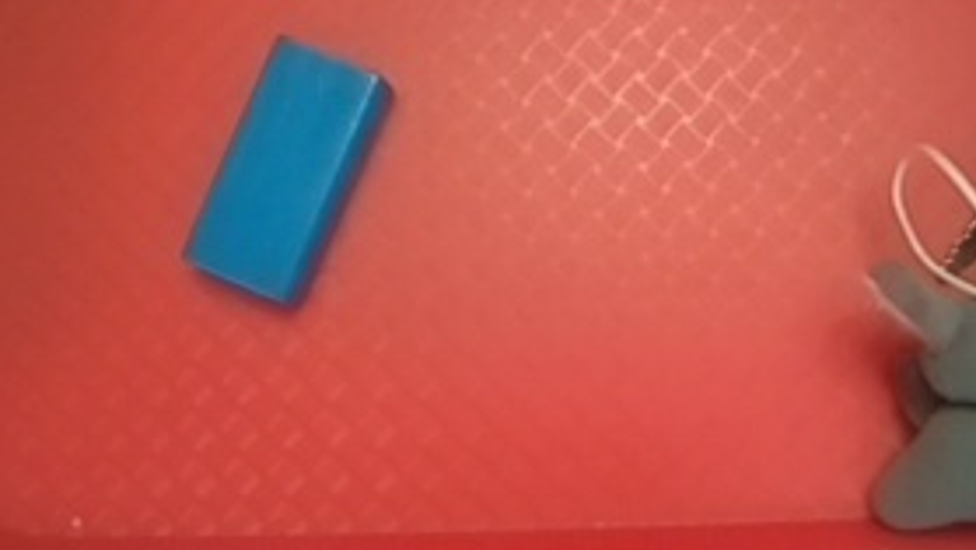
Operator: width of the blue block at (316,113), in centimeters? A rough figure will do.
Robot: I'd say 3 centimeters.
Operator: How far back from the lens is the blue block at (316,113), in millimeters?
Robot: Estimated at 277 millimeters.
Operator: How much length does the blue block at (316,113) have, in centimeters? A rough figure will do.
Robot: 6 centimeters end to end.
